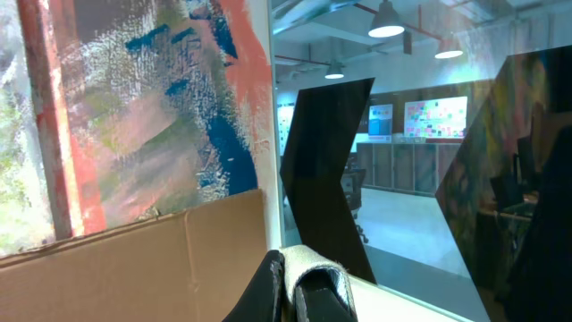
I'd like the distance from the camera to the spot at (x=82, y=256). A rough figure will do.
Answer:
20 inches
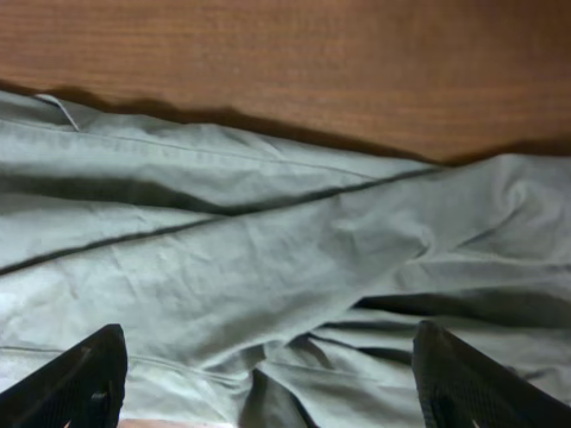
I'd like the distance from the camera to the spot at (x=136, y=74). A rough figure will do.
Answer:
11 inches
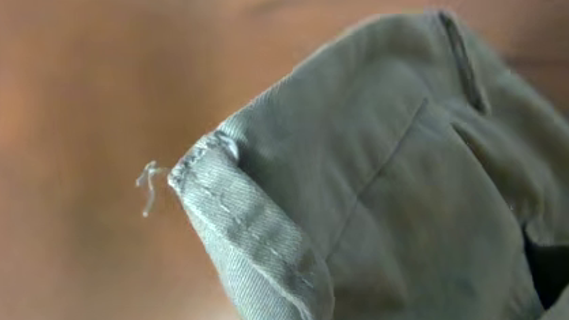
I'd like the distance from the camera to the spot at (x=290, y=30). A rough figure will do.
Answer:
17 inches
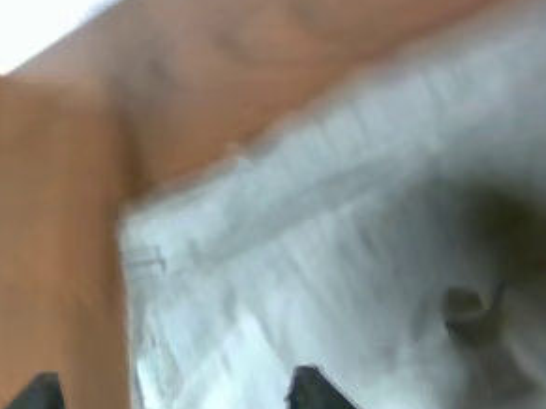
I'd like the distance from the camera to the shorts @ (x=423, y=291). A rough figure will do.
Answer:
13 inches
